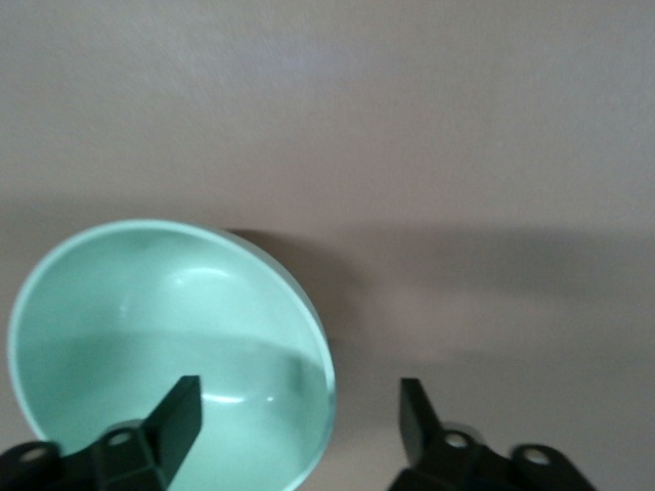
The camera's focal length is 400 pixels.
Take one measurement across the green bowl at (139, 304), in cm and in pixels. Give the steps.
Physical size ≈ 13.4 cm
Opposite edges: (8, 355), (329, 355)
Size in the image = 329 - 8 = 321 px
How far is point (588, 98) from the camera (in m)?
0.171
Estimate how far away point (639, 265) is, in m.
0.185
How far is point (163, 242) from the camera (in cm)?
18.8
